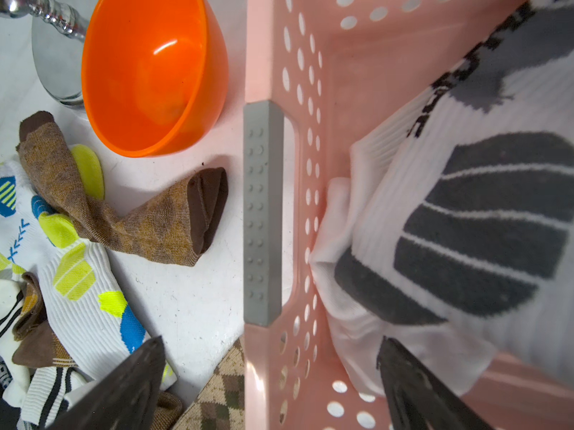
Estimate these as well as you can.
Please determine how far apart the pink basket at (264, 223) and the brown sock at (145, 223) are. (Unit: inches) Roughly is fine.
6 inches
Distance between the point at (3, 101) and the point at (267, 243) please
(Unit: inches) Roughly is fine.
19 inches
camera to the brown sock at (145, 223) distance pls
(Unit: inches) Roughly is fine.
7 inches
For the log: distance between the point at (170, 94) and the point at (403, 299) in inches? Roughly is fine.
8 inches
